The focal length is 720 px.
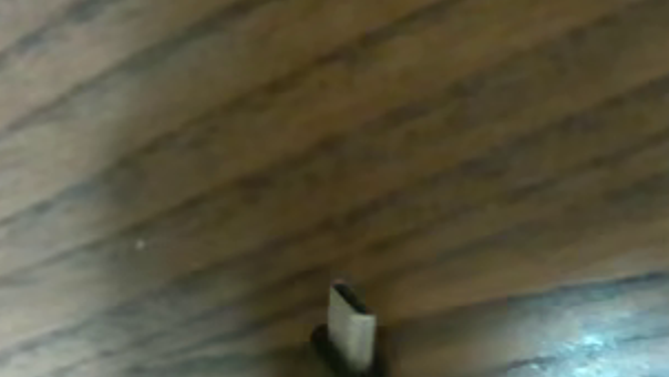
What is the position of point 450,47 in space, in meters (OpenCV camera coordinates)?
(0.012, -0.015, 0.075)

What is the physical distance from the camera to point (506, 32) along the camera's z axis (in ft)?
0.24

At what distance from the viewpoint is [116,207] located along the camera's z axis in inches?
3.45

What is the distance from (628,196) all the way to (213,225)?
1.87 inches

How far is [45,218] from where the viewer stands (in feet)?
0.29

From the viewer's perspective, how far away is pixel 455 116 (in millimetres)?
78

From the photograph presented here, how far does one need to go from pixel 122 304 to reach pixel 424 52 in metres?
0.05

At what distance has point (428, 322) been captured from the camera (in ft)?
0.29

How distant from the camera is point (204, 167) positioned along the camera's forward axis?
8.4 centimetres

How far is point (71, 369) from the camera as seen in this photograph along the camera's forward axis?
0.10 meters

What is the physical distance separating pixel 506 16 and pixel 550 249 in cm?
2.7

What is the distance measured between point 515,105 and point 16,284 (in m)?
0.07

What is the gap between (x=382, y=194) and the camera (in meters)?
0.08

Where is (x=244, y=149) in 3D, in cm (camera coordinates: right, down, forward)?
(-1.0, -0.4, 8.3)

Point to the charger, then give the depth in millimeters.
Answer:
(348,342), 87 millimeters
